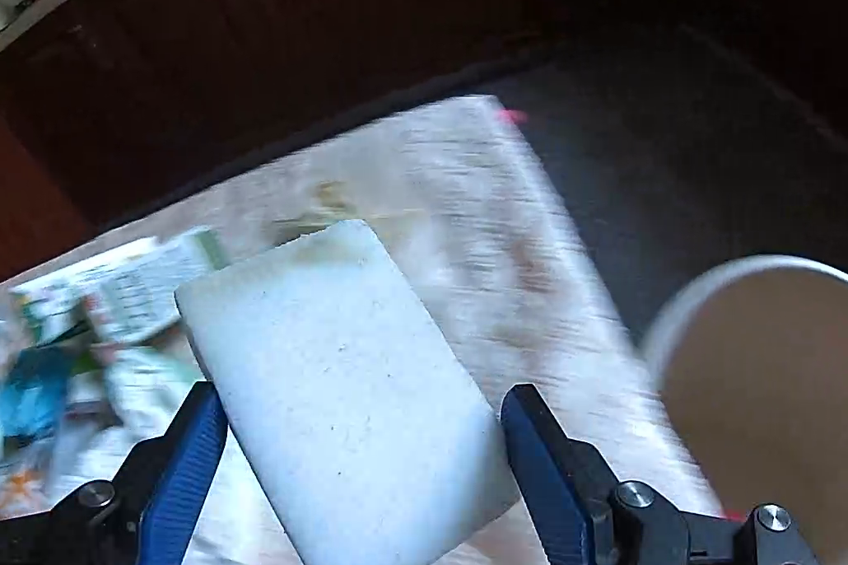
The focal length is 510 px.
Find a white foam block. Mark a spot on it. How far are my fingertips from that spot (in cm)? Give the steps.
Where the fingertips would meet: pixel (358, 404), depth ≈ 12.9 cm
White foam block: pixel (347, 413), depth ≈ 10.8 cm
Ahead = object depth - fingertip depth = 10.8 - 12.9 = -2.1 cm
Right of the fingertips ≈ -0.3 cm
Down from the fingertips ≈ -0.4 cm
Distance = sqrt(ahead^2 + right^2 + down^2) = sqrt((-2.1)^2 + (-0.3)^2 + (-0.4)^2) = 2.2 cm
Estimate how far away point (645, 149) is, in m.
1.00
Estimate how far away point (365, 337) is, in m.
0.12
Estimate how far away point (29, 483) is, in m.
0.27
